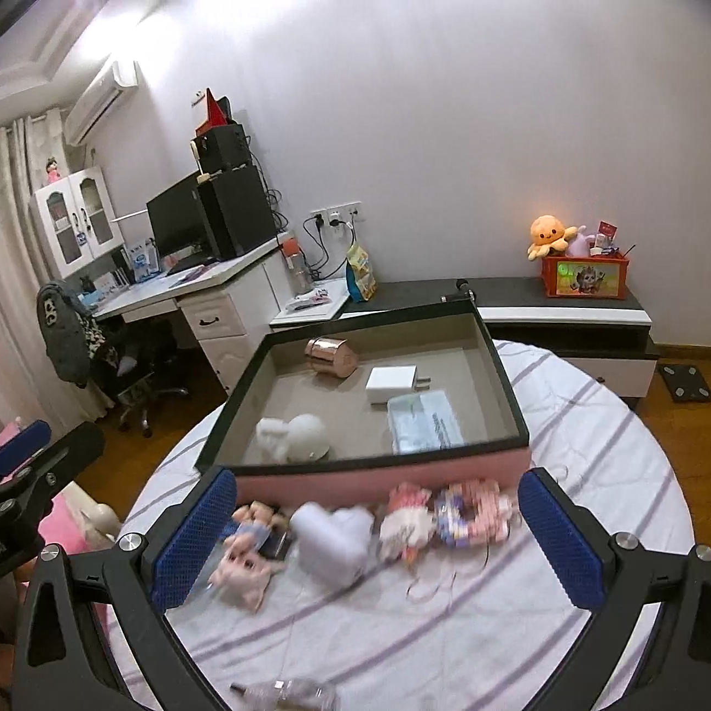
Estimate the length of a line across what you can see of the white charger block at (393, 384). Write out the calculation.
Actual size: about 5.1 cm
Edge pixels: (366, 385), (414, 384)
Apparent size = sqrt((414 - 366)^2 + (385 - 384)^2) = 48 px
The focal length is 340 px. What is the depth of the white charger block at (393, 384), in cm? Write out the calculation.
Depth = focal length * actual size / apparent size = 340 * 5.1 / 48 = 36.1 cm
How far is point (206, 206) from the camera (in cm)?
111.9
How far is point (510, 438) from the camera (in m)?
0.218
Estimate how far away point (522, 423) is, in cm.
22.7
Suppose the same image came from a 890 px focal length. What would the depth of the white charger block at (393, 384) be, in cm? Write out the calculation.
Depth = focal length * actual size / apparent size = 890 * 5.1 / 48 = 94.6 cm
